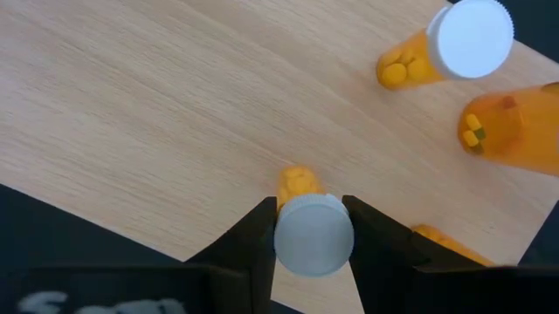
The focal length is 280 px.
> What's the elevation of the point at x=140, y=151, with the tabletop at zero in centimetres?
Approx. 0.0 cm
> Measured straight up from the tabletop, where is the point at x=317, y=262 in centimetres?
Approx. 7.2 cm
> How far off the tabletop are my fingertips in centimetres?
Approx. 5.2 cm
